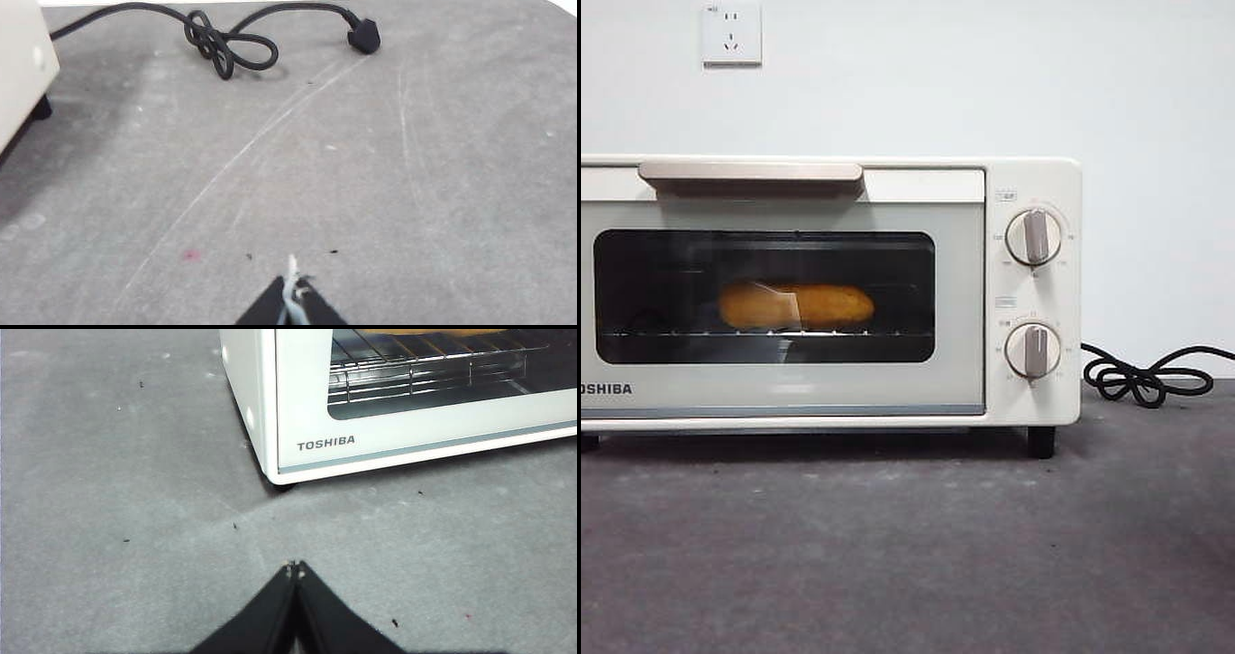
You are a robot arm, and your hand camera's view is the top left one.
depth reading for the plug at pixel <362, 34>:
52.7 cm.
width (the plug at pixel <362, 34>):
3.5 cm.
